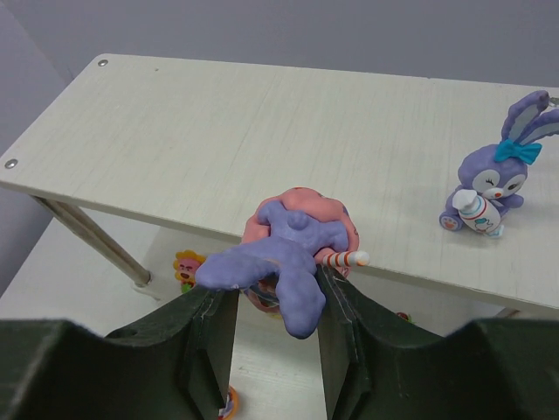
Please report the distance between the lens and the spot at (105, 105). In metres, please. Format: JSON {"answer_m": 0.355}
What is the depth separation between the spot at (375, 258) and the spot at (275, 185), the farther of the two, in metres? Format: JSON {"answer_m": 0.043}
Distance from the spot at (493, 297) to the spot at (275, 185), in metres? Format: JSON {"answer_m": 0.162}
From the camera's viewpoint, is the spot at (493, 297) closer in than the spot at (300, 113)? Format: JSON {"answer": true}
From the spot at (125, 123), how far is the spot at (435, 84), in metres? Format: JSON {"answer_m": 0.293}
